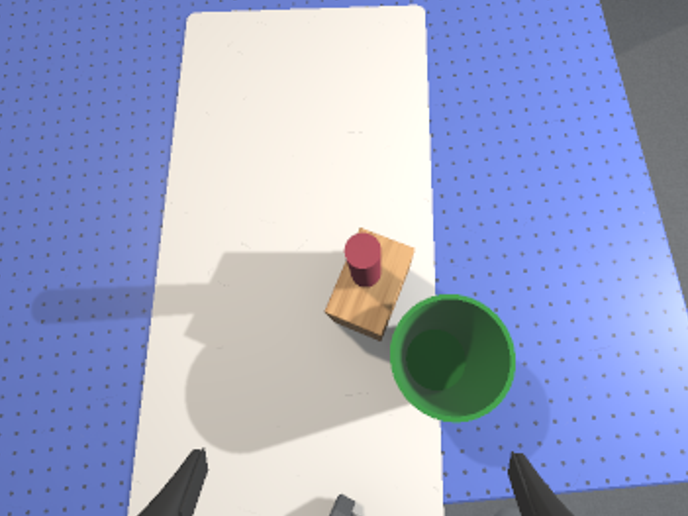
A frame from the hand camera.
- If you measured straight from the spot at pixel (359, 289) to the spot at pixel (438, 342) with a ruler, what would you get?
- about 4 inches
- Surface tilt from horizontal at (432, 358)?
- about 0 degrees
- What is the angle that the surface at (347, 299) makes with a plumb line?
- about 90 degrees
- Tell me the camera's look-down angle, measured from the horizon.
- about 77 degrees
